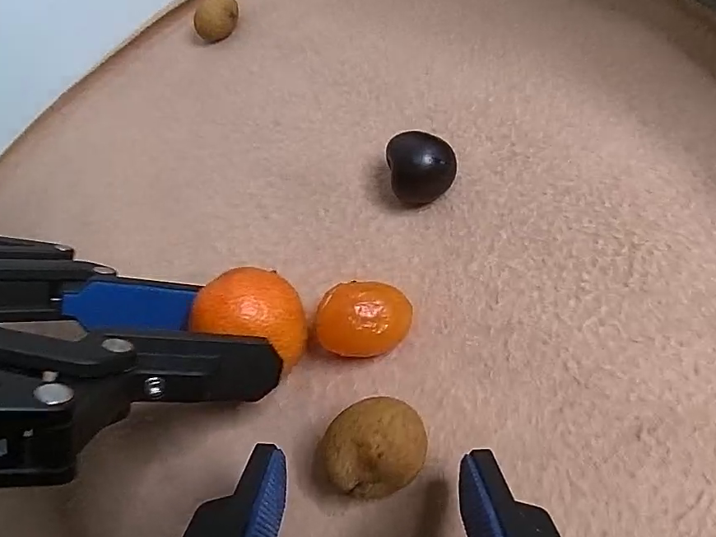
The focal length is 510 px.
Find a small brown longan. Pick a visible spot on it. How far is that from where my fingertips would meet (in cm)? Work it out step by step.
Where the fingertips would meet: pixel (372, 472), depth ≈ 12.9 cm
Small brown longan: pixel (374, 445), depth ≈ 12.7 cm
Ahead = object depth − fingertip depth = 12.7 − 12.9 = -0.2 cm
Right of the fingertips ≈ 0.1 cm
Down from the fingertips ≈ -0.8 cm
Distance = √(ahead² + right² + down²) = √((-0.2)² + 0.1² + (-0.8)²) = 0.8 cm
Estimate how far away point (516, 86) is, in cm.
17.2
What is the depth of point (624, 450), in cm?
12.6
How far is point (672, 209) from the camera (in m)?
0.141
